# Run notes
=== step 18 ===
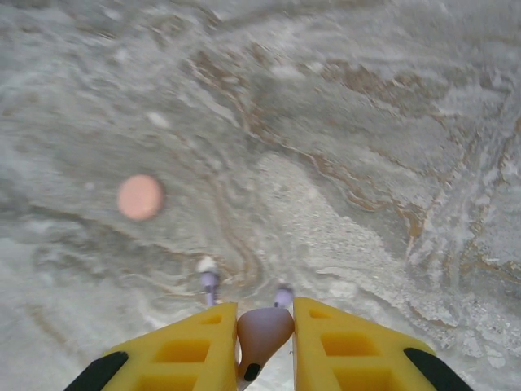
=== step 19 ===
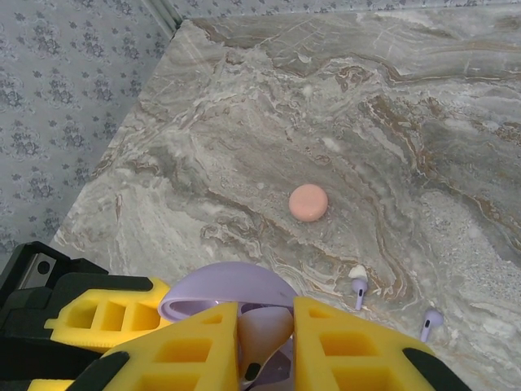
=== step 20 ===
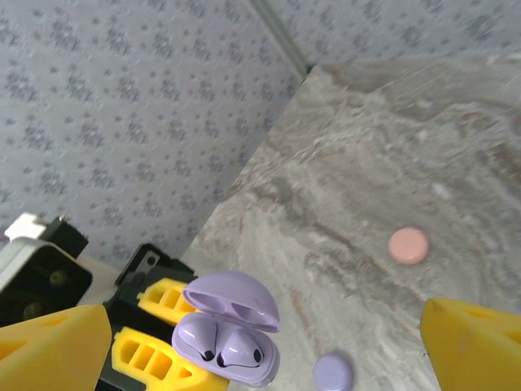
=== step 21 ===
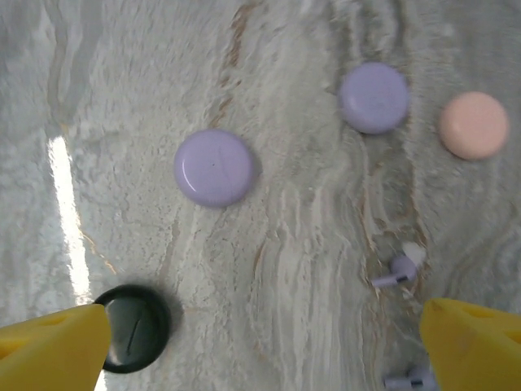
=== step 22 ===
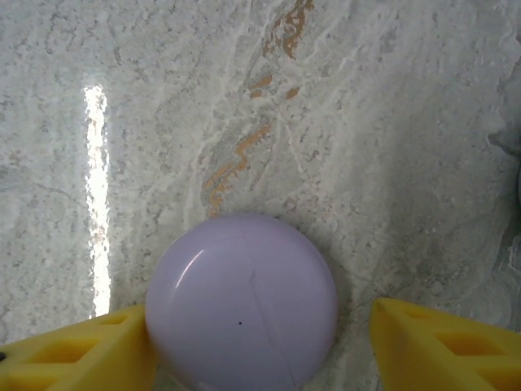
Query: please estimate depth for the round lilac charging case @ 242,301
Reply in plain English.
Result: Looks like 7.7 cm.
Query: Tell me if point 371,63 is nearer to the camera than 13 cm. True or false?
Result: True.
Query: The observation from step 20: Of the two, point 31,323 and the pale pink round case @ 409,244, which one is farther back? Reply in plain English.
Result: Probably the pale pink round case @ 409,244.
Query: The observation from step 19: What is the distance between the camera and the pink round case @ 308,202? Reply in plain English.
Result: It's 39.7 cm away.
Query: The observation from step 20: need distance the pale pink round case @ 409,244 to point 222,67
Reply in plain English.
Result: 56.7 cm or so.
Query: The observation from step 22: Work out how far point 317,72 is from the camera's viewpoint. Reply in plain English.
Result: Maybe 9.4 cm.
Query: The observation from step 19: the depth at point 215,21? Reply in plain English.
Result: I'd estimate 66.9 cm.
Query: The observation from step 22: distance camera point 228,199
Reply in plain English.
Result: I'd say 9.5 cm.
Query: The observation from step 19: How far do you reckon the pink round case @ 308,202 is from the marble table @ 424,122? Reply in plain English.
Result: Straight line: 18.1 cm.
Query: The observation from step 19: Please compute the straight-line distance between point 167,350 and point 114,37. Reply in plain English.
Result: I get 75.3 cm.
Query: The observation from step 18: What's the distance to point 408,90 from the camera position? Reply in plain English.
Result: Around 30.6 cm.
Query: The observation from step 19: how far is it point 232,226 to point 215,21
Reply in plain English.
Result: 47.2 cm or so.
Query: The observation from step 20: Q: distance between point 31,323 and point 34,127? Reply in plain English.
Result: approx 61.2 cm
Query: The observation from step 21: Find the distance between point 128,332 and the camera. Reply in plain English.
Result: It's about 18.0 cm away.
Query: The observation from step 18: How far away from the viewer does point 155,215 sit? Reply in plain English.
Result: It's 34.7 cm away.
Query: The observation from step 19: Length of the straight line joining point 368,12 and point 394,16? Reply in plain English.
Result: approx 4.5 cm
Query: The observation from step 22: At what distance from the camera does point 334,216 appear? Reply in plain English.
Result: I'd estimate 9.6 cm.
